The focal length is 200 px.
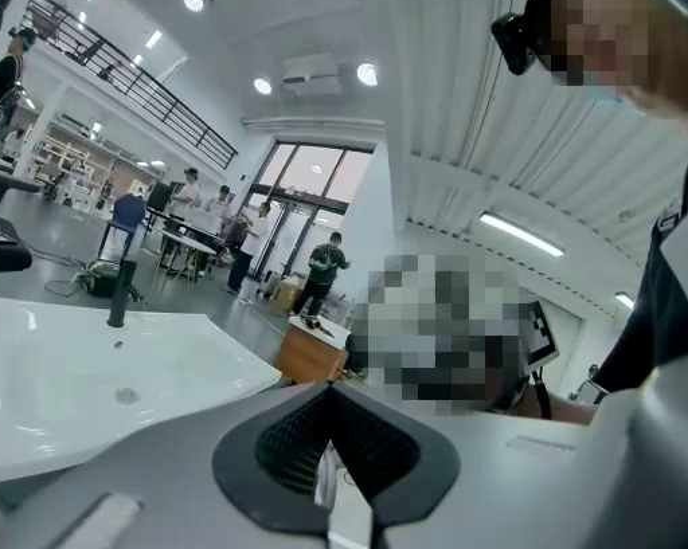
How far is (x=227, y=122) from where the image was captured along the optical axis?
4.470 meters

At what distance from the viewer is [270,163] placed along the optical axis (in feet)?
17.562

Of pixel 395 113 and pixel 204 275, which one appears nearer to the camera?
pixel 395 113

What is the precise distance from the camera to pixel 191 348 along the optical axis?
457mm

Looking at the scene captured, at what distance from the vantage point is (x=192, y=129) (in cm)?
372.1

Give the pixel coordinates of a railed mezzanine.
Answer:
(122, 61)

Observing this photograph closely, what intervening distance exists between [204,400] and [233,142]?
6.928 m

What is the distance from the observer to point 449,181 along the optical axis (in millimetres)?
2131

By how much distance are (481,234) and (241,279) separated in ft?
13.303

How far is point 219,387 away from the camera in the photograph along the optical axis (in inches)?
15.48

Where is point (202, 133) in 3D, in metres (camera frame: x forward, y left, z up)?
(4.000, 3.614, 3.780)

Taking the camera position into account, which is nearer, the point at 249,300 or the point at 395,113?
the point at 395,113

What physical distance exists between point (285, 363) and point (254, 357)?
2.558ft

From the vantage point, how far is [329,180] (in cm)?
478.6

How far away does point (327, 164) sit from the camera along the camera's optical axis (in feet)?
16.079

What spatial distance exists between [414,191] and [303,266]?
9.372 feet

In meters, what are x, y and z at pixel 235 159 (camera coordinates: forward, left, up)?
(5.295, 3.252, 3.614)

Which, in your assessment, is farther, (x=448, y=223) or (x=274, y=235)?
(x=274, y=235)
